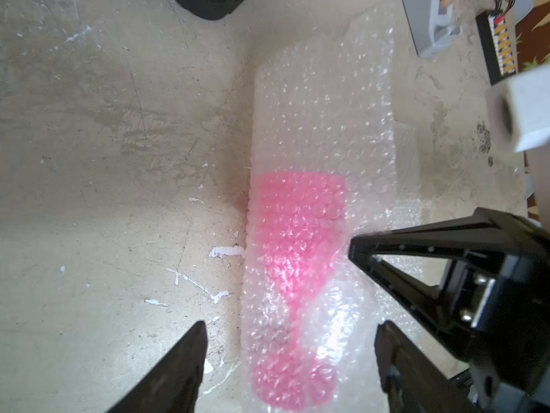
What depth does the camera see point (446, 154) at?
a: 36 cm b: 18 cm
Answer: a: 36 cm
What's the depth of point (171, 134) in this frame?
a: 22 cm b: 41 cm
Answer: a: 22 cm
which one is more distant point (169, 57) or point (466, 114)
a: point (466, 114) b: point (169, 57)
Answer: a: point (466, 114)
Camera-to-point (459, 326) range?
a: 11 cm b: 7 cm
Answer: a: 11 cm
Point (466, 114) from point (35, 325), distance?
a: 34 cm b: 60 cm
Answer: b: 60 cm
